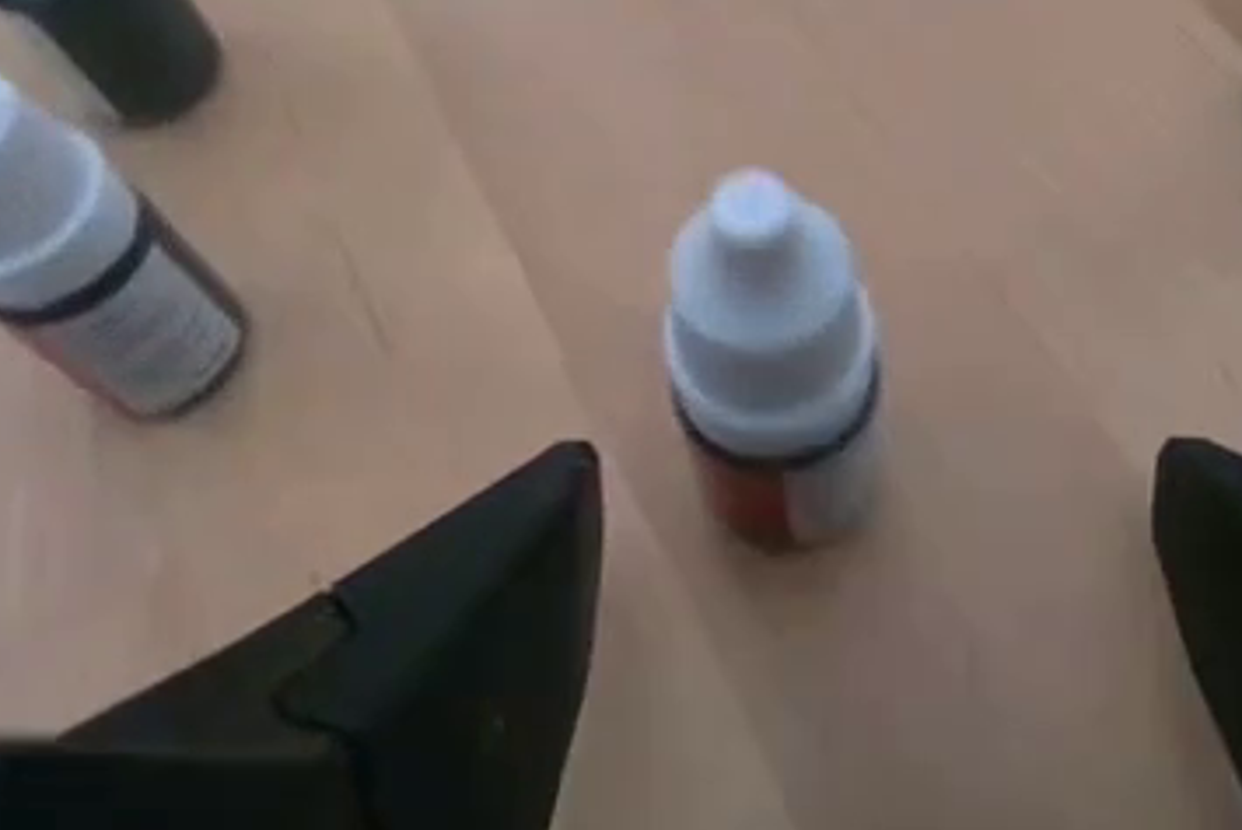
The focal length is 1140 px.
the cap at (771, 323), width It measures about 0.6in.
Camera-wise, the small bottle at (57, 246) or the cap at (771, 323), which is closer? The cap sits closer.
